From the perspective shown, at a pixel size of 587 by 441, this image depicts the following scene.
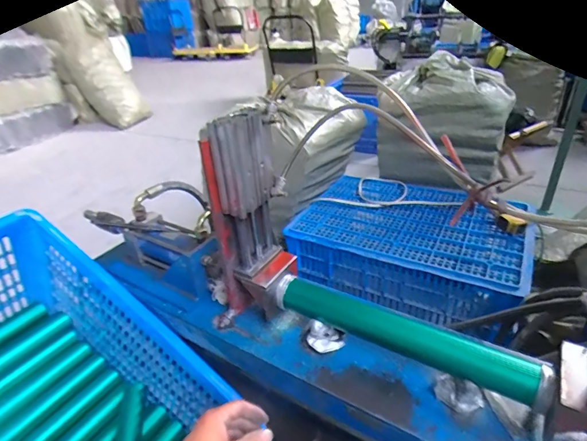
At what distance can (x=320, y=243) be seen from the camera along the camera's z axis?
1043 mm

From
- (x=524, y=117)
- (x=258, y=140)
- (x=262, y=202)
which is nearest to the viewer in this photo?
(x=258, y=140)

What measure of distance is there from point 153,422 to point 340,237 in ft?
2.086

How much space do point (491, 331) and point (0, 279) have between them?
1.075 metres

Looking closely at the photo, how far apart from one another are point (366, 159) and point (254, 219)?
6.284 ft

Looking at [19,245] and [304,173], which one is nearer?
[19,245]

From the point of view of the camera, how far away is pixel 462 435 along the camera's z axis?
1.511ft

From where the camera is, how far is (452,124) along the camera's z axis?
3.424 ft

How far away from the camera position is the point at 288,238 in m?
1.089

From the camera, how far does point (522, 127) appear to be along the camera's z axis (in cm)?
187.8

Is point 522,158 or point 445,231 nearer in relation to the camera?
point 445,231

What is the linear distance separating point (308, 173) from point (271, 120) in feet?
1.787

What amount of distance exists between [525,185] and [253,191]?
1.876 metres

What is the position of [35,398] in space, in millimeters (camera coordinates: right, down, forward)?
(-606, 417, 889)

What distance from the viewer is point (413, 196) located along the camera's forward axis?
1211 mm

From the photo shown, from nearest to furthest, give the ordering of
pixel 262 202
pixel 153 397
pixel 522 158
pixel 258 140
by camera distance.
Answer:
pixel 258 140, pixel 262 202, pixel 153 397, pixel 522 158

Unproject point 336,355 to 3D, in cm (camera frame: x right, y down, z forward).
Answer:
(6.6, 20.4, 57.4)

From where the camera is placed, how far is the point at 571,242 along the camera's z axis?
1219 millimetres

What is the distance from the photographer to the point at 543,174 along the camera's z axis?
203.0 centimetres

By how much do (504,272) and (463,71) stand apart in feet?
1.838

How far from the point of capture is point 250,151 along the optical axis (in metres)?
0.501

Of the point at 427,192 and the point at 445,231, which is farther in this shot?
the point at 427,192

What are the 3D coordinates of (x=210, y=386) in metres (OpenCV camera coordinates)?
(-0.154, 0.309, 0.705)
